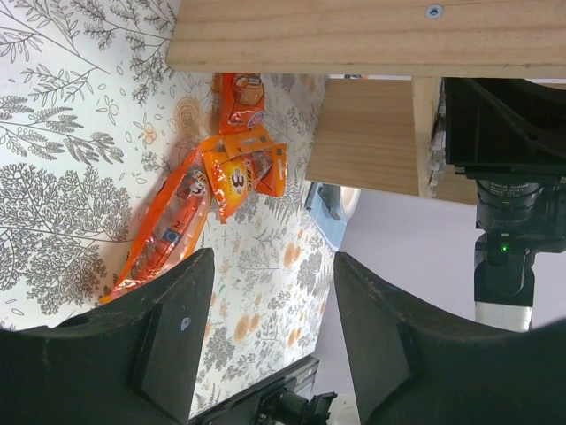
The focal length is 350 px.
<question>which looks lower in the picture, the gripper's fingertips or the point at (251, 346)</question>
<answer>The point at (251, 346).</answer>
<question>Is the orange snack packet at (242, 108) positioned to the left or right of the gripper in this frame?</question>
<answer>Left.</answer>
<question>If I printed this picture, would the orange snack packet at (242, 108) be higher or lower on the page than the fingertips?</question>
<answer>Higher.</answer>
